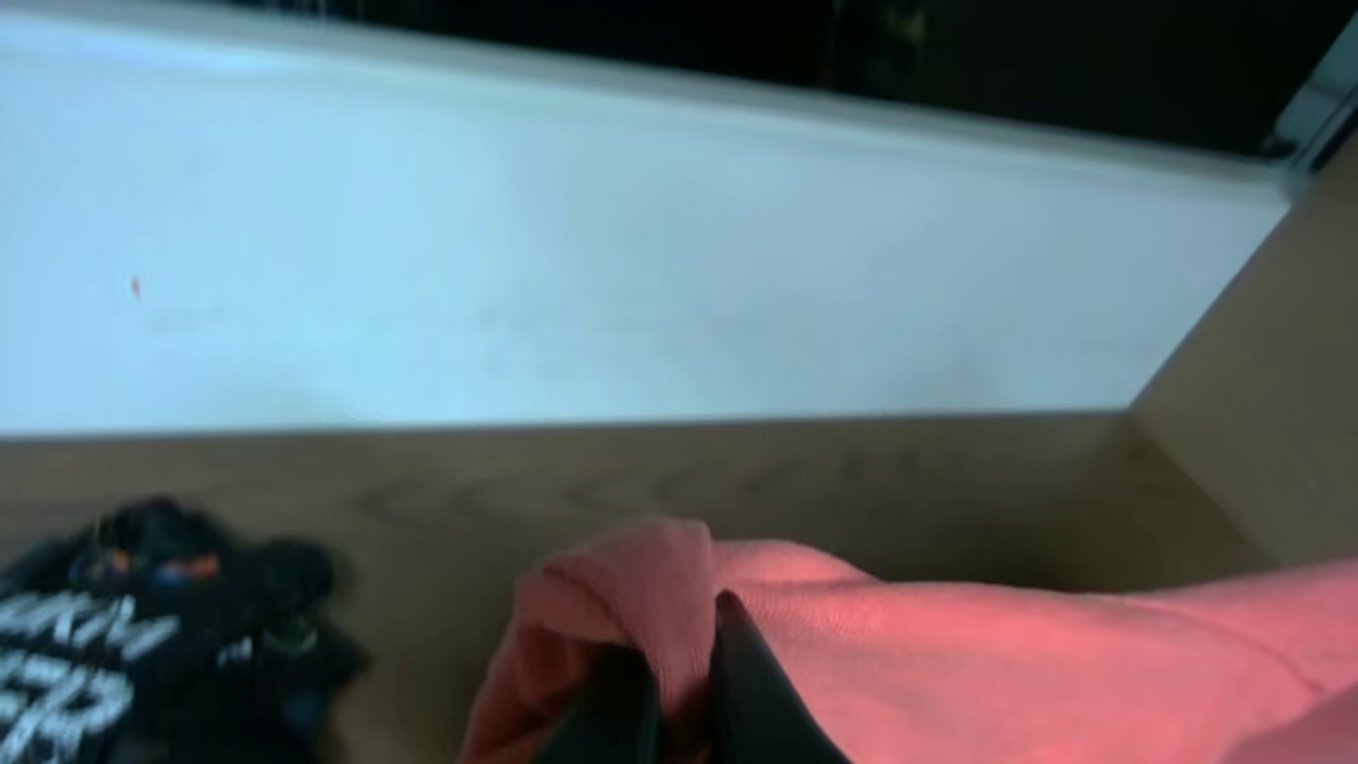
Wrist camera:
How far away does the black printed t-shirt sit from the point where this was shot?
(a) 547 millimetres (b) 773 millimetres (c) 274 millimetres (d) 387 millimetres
d
